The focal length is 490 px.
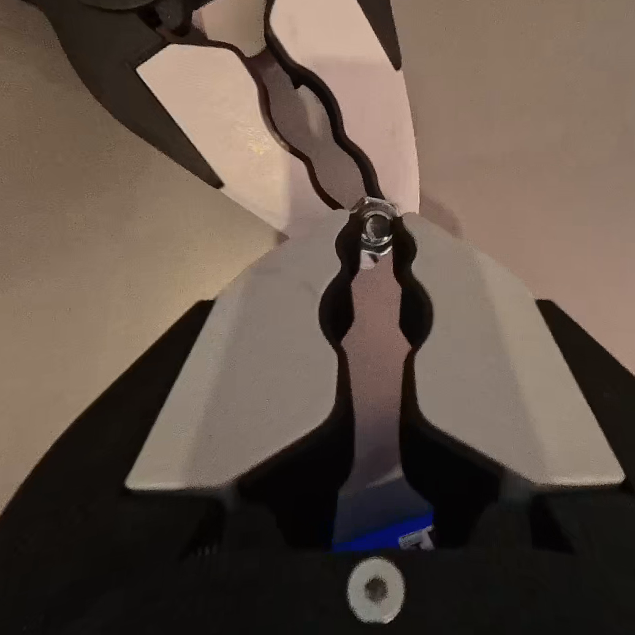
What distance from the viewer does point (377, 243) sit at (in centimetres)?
14.1

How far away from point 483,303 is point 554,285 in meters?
0.21

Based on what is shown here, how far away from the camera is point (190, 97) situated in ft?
0.47

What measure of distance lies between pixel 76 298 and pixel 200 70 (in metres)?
0.16

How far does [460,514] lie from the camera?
76mm

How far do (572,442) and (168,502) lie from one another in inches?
2.15

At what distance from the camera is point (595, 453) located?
67 millimetres

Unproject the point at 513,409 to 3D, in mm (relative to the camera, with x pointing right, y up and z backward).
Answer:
(30, -13, -74)

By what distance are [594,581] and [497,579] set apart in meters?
0.01

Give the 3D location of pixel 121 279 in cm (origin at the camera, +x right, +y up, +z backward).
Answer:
(-9.6, 2.2, -26.6)

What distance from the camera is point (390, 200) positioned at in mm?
154

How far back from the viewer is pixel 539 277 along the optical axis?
0.27 m

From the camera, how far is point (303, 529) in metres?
0.29

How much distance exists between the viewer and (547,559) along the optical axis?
5.4cm

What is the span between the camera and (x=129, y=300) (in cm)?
26.8

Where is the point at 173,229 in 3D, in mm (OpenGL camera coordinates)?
(-72, 48, -262)
